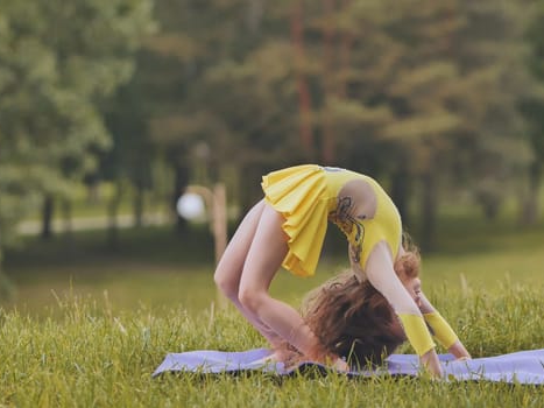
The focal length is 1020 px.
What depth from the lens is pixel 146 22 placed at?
28874 millimetres

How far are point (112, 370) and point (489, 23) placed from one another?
31.3m

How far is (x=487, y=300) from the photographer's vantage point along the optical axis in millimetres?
6010

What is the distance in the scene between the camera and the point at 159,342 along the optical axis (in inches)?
201

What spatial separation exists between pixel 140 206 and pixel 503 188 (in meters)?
17.6

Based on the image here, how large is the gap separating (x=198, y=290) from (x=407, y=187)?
11.7 m

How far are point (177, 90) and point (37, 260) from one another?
8.18 m

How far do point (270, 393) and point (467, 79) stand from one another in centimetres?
2951

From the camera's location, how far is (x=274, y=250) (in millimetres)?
4889

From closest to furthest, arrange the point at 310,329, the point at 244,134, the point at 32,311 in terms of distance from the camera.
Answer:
1. the point at 310,329
2. the point at 32,311
3. the point at 244,134

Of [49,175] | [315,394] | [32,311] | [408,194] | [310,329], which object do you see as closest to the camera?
[315,394]

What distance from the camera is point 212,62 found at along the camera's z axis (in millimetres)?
34339

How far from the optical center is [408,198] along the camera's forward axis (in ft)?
136

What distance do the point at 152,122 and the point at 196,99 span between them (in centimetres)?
170

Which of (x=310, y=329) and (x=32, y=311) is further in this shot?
(x=32, y=311)

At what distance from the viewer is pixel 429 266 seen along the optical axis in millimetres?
33746

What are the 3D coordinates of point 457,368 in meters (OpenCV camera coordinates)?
(0.84, 0.75, 4.64)

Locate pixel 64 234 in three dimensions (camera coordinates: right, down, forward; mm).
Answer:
(-9234, 1376, 46004)

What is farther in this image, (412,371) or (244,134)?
(244,134)

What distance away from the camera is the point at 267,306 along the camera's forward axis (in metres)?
4.86

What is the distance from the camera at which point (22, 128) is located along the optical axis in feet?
89.1

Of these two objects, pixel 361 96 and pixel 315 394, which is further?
pixel 361 96

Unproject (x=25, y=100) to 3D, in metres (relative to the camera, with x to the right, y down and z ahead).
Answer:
(-6.31, -2.64, 26.42)
